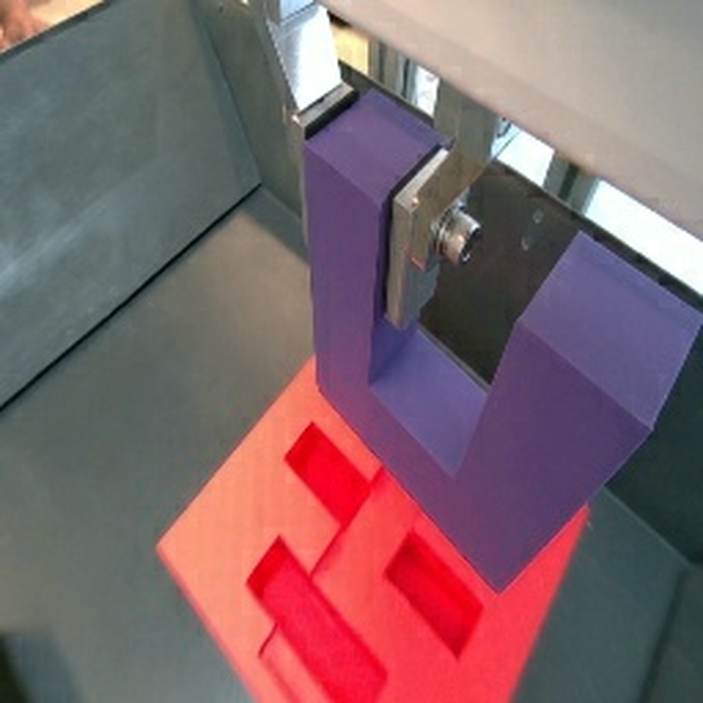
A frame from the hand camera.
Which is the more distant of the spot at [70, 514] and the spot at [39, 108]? the spot at [39, 108]
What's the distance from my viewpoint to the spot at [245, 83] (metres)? about 0.511 m
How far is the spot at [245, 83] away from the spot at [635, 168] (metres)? about 0.526 m
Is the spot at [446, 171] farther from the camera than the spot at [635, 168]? yes
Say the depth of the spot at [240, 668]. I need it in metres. about 0.277 m
